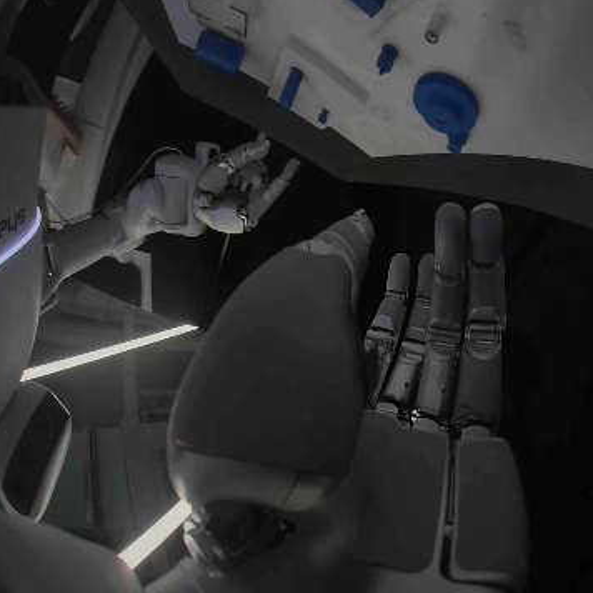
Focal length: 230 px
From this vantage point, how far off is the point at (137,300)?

1253 millimeters

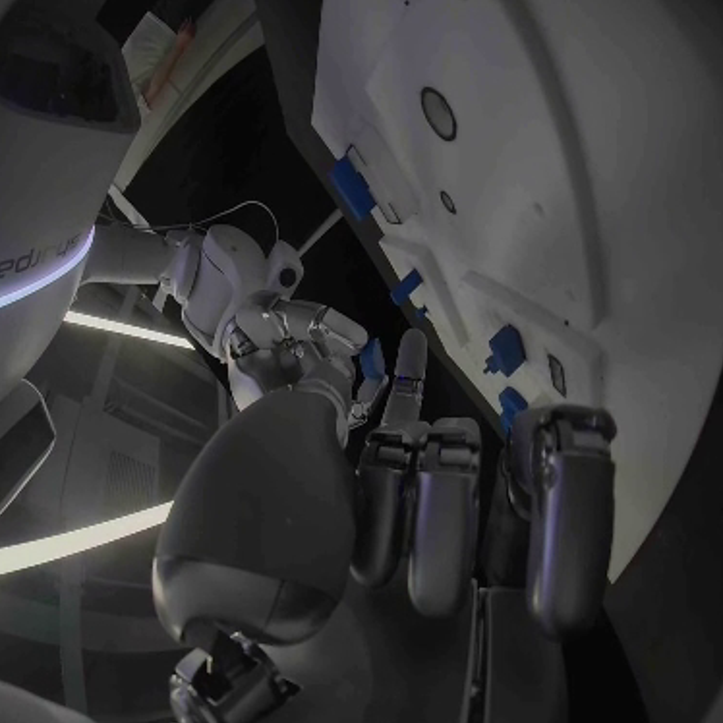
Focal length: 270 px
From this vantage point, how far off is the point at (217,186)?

1006 millimeters

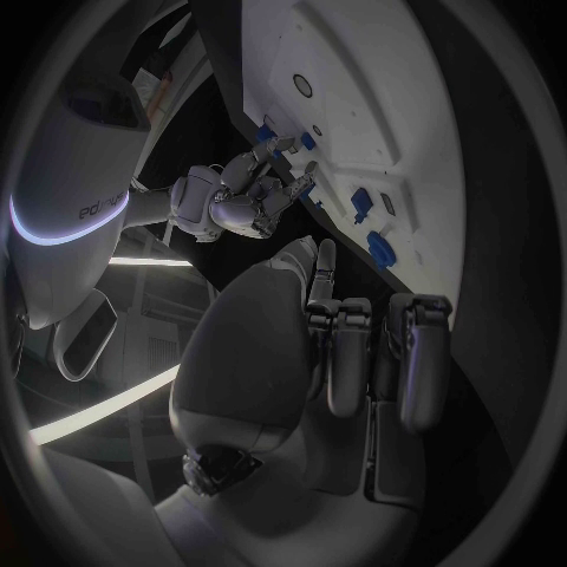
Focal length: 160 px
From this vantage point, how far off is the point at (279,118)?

177 millimeters

